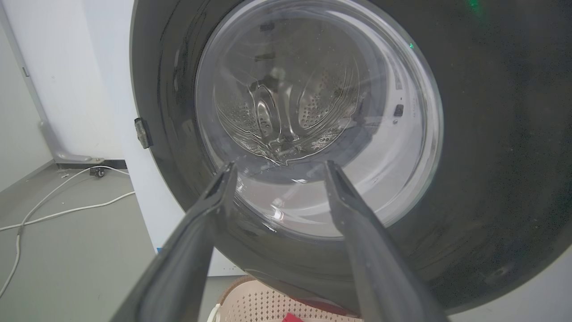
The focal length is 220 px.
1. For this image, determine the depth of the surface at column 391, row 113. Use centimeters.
40.5 cm.
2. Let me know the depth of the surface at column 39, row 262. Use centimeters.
60.8 cm.
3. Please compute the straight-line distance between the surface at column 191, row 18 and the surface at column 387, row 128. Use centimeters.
36.9 cm.
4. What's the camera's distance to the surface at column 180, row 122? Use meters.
0.351 m.
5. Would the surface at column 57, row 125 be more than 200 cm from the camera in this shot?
No.
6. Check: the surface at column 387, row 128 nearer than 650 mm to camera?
Yes.
